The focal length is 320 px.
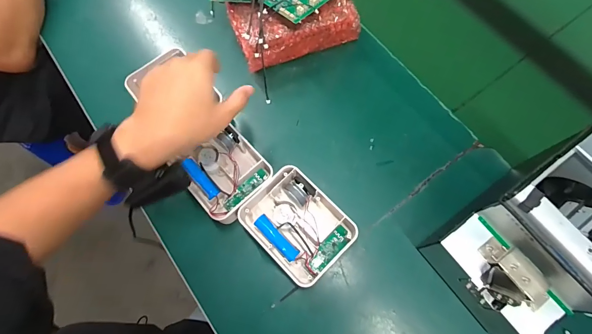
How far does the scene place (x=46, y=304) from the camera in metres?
0.331

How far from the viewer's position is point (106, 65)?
531 mm

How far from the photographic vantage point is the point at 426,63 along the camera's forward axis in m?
0.671

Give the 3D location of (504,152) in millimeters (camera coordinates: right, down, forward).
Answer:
(318, -23, 495)

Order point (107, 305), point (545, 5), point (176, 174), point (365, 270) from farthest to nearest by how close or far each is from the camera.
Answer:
point (107, 305) → point (545, 5) → point (365, 270) → point (176, 174)

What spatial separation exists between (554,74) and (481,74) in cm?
11.2

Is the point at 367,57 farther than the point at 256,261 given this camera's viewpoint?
Yes

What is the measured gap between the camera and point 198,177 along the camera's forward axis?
43.3 cm

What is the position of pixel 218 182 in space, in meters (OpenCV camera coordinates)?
(-0.107, 0.021, 0.452)

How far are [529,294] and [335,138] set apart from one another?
0.938ft

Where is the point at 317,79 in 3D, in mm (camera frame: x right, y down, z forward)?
(34, -138, 513)

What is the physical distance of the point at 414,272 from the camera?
1.360 feet

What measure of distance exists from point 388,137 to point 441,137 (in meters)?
0.077

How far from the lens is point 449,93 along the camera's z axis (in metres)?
0.649

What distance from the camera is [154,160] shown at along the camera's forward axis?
0.328m

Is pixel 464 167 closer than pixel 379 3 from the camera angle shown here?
Yes

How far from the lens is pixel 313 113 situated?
0.494 m

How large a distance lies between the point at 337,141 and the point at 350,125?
32 mm

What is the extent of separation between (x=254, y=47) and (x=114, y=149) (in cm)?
23.7

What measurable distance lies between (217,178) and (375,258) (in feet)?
0.784

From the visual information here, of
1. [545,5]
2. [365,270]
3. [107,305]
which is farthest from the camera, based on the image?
[107,305]

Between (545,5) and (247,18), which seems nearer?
(247,18)

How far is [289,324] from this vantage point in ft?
1.319
